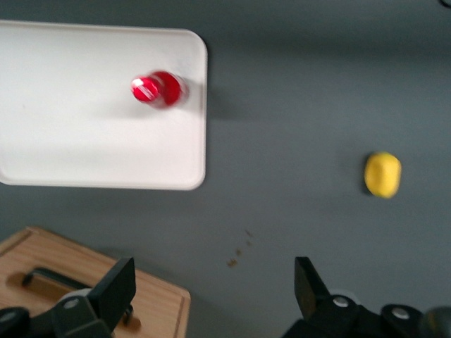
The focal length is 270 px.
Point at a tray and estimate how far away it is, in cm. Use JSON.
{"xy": [84, 134], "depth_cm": 47.3}
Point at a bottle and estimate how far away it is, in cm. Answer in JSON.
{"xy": [158, 89], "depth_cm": 31.0}
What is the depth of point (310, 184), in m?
0.514
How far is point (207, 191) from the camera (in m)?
0.510
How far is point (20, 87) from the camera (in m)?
0.449
